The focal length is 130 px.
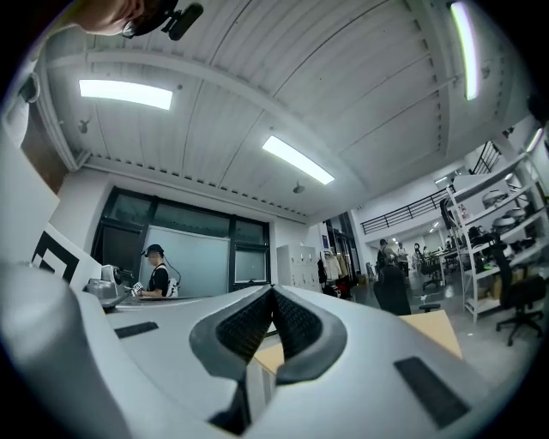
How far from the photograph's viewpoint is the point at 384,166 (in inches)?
72.88

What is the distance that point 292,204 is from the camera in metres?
3.141

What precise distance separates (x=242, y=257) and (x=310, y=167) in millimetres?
2174

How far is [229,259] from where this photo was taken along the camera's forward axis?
245.3 cm

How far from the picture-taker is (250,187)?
8.098 ft

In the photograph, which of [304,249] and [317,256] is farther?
[317,256]

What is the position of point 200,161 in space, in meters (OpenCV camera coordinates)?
(-1.139, -0.936, 1.762)

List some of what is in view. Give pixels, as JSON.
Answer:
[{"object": "table", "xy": [433, 329]}]

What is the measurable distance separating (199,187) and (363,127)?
276.6cm

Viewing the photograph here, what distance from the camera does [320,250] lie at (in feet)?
12.316

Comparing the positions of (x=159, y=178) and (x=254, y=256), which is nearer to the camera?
(x=159, y=178)

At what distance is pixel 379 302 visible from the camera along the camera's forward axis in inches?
37.37

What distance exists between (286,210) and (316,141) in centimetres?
210.6

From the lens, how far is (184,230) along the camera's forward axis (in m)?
2.241

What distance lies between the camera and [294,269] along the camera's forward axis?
2.423 metres

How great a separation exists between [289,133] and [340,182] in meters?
1.478

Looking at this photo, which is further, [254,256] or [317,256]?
[317,256]

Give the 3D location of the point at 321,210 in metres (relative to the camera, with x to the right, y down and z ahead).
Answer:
(1.309, -0.310, 3.456)
